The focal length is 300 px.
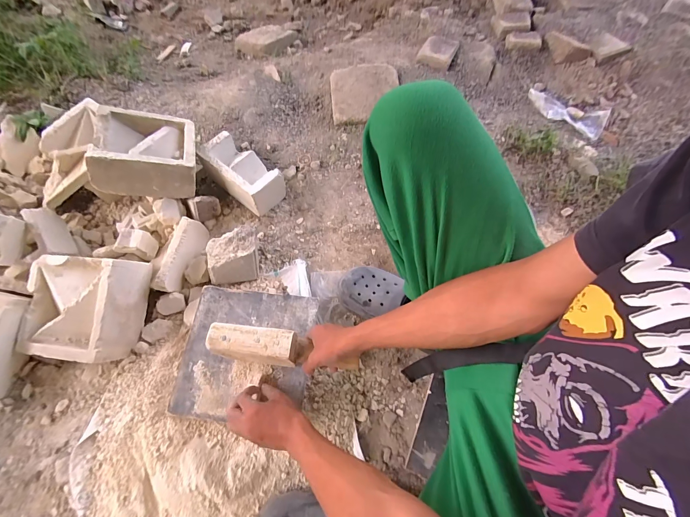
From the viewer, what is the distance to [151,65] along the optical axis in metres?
1.193

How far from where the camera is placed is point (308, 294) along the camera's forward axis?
0.693 meters

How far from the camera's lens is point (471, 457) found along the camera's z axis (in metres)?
0.316

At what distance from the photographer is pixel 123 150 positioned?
0.678m

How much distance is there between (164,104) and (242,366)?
80.8 cm

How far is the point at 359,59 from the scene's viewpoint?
39.38 inches

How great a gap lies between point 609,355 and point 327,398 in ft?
1.576

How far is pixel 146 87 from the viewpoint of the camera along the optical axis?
93.7 cm

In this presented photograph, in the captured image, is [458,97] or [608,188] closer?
[458,97]

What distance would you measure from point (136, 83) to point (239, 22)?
67.8 centimetres

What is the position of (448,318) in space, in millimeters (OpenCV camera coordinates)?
(123, 71, 361)

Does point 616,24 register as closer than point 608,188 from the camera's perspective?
No

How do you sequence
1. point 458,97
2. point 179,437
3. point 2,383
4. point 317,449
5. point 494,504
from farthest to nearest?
point 2,383, point 179,437, point 317,449, point 458,97, point 494,504

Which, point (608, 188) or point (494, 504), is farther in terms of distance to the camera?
point (608, 188)

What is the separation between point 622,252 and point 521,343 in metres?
0.161

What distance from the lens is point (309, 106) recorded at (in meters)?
0.925

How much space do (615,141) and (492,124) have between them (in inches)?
13.96

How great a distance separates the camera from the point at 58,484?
0.541 m

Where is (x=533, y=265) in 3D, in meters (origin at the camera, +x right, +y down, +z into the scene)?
(0.185, 0.007, 0.298)

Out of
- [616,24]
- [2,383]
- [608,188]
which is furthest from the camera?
[616,24]

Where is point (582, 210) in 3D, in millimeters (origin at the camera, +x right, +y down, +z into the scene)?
(609, -123, 781)

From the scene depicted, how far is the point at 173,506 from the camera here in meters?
0.496

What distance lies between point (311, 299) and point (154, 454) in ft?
1.224
